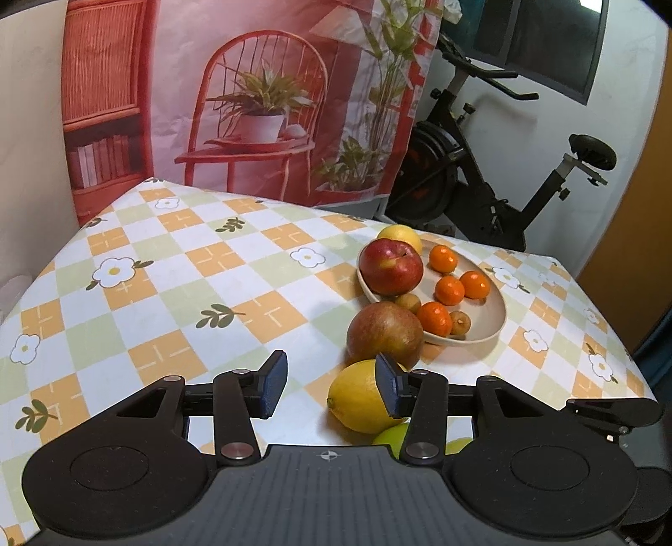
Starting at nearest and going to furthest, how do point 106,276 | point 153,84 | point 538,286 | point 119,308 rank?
point 119,308 < point 106,276 < point 538,286 < point 153,84

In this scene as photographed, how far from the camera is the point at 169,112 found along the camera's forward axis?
0.578 metres

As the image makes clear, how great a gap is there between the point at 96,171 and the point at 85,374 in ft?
1.865

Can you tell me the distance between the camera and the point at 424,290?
1.213ft

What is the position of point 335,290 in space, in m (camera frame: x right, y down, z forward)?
(0.006, 0.006, 0.346)

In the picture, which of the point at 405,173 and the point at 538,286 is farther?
the point at 405,173

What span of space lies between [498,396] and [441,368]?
0.718ft

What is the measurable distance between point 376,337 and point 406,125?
1.188 meters

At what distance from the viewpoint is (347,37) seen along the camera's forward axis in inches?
28.73

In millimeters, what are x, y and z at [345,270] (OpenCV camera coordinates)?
(20, -18, 381)

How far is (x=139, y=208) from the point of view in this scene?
404mm

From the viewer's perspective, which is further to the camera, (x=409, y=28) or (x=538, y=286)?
(x=409, y=28)

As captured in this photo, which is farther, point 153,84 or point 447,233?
point 447,233

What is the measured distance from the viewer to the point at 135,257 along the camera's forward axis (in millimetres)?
319

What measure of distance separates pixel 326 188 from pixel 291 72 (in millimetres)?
466

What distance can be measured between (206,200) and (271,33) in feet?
1.728

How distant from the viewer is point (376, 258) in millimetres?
316

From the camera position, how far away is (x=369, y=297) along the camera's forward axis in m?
0.312

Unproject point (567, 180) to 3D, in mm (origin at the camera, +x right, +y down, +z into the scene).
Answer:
(1062, -467, 1043)

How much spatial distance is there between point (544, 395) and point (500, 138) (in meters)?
1.384

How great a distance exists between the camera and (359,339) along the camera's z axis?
244 mm

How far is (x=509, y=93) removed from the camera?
104.3 cm

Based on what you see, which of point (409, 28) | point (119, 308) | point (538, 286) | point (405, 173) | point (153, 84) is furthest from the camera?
point (405, 173)
